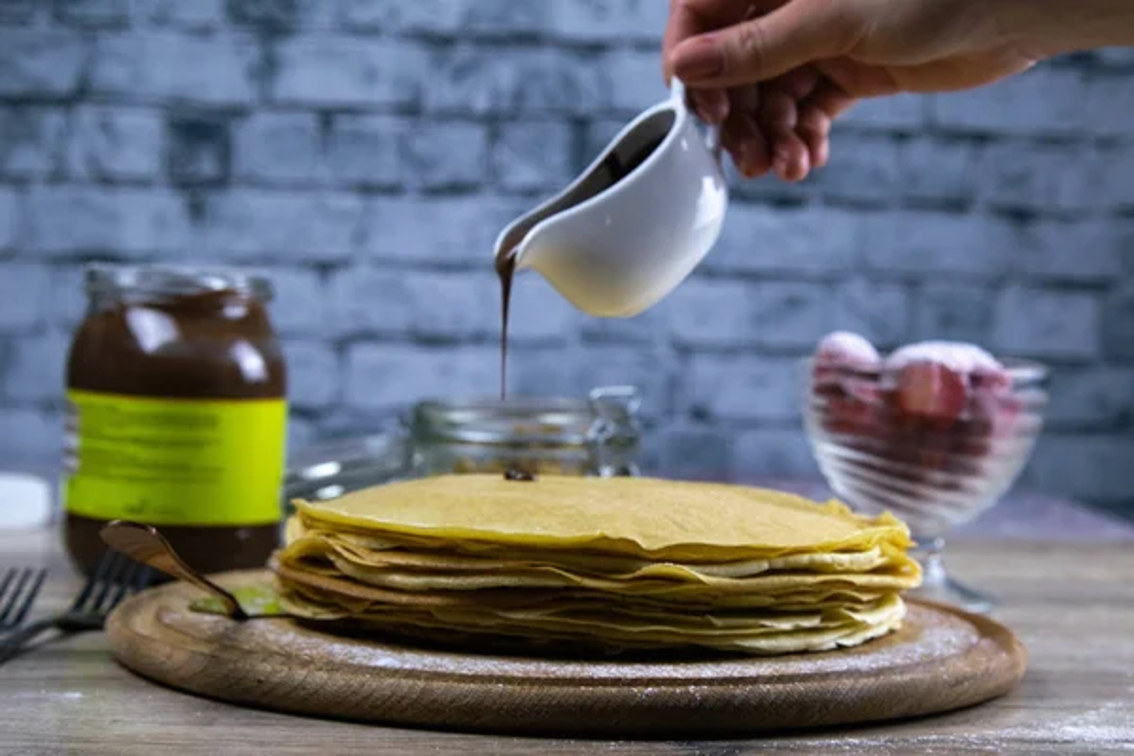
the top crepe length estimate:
7.8 inches.
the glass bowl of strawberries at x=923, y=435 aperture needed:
3.7 inches.
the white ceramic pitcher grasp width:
2.1 inches.
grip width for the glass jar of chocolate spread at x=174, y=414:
3.3 inches.
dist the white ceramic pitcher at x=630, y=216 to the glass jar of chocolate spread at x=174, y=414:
7.5 inches.
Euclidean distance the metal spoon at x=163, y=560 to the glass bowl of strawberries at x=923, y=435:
13.2 inches.
